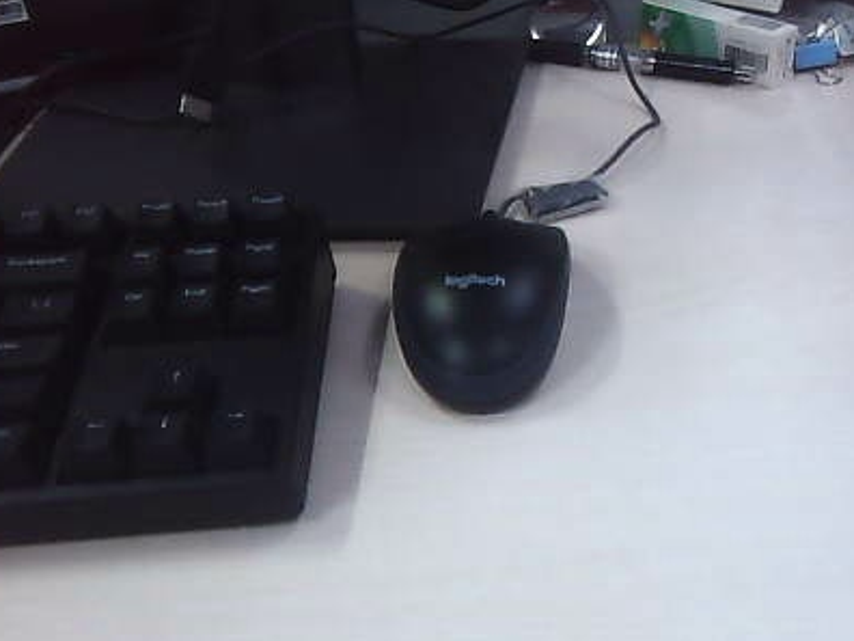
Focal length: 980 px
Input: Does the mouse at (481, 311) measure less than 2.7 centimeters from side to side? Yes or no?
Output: no
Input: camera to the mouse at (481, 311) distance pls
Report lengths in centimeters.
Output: About 31.3 centimeters from the camera.
